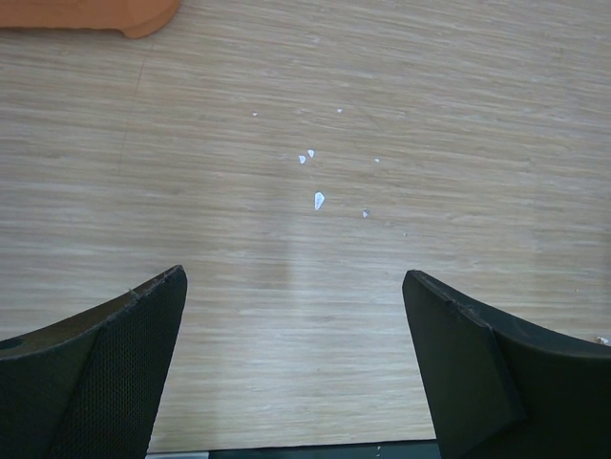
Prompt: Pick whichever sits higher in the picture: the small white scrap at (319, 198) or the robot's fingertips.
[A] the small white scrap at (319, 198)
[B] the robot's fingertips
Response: A

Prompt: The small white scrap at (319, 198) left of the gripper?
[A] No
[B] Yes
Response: A

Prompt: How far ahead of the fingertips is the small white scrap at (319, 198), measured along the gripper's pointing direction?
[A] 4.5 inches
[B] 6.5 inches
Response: B

